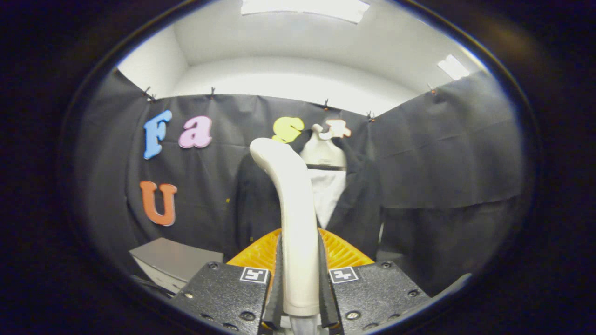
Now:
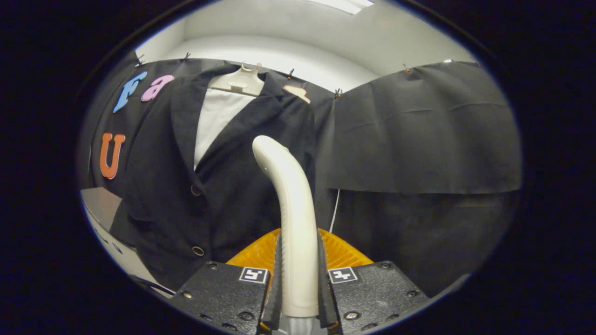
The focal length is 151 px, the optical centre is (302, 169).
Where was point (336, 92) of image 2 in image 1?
[368, 115]
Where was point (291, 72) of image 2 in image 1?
[326, 102]
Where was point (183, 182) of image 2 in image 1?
hidden
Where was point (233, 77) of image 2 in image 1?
[315, 144]
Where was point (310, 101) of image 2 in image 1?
[350, 132]
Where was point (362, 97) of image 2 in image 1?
[396, 123]
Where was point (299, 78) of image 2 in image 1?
[334, 107]
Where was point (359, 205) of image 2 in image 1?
[404, 220]
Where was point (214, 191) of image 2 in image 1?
hidden
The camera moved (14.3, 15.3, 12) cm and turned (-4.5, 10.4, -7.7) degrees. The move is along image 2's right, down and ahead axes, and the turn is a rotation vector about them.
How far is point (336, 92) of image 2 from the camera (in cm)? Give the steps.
Match in image 1: (368, 115)
Lens distortion: too large to triangulate
Estimated depth ≈ 99.6 cm
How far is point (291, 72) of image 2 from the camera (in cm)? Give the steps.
Match in image 1: (326, 102)
Lens distortion: too large to triangulate
Estimated depth ≈ 83.7 cm
